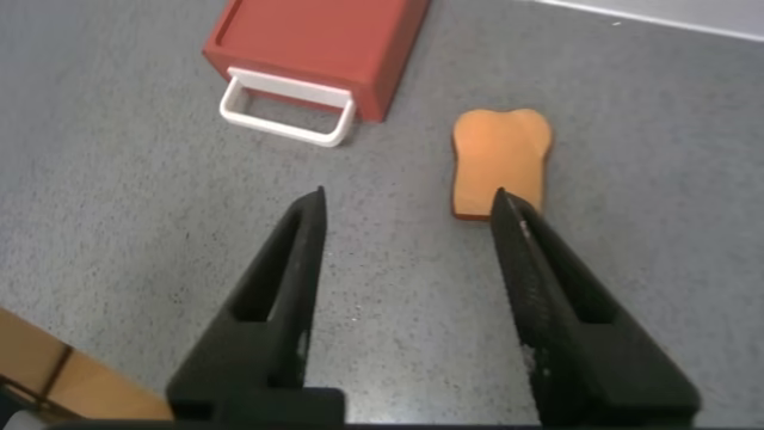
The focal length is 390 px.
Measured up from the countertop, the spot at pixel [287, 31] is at 7 cm.
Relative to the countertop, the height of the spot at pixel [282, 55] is 7 cm.
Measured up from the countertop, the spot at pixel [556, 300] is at 29 cm.
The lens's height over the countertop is 38 cm.
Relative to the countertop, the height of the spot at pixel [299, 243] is 28 cm.
